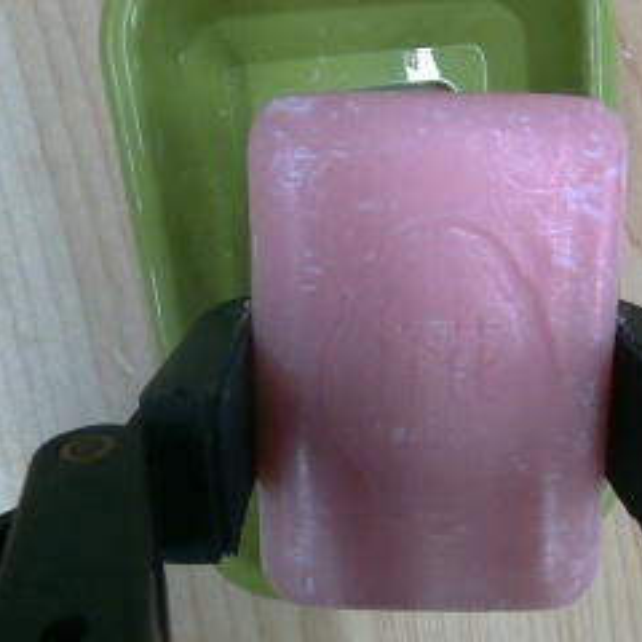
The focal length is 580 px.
Q: Planning a pinch grasp on the pink soap bar at 434,199: how wide is it (inches)?
A: ~2.0 inches
Q: Where along the depth axis is the green soap dish at 204,60, counting from the camera (inches)?
A: ~4.6 inches
Q: Quick one: depth of the pink soap bar at 434,199 (inches)?
A: ~2.9 inches
Q: How long is the pink soap bar at 434,199 physically (inches)?
A: ~2.8 inches
